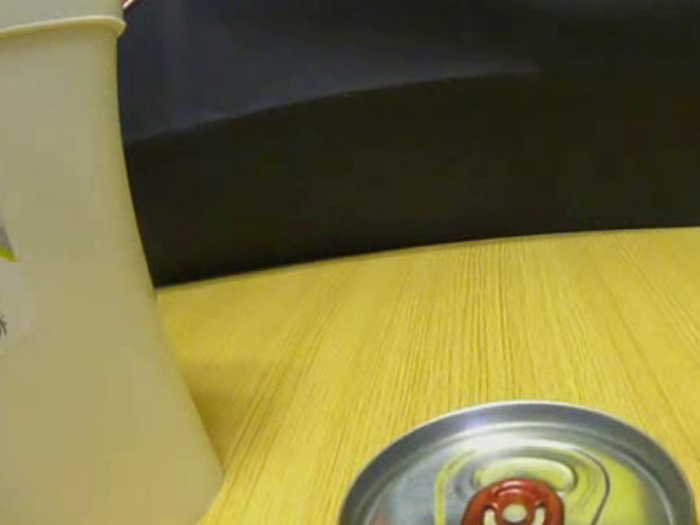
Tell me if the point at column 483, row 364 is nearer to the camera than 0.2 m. nope
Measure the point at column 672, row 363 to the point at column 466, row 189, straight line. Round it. Close to 0.28 m.
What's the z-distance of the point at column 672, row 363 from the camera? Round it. That's 0.26 m.
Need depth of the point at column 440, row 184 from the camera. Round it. Around 0.50 m.
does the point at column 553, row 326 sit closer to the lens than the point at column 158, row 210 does yep
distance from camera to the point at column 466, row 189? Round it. Maybe 0.50 m.
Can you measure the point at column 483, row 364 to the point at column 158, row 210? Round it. About 0.38 m.
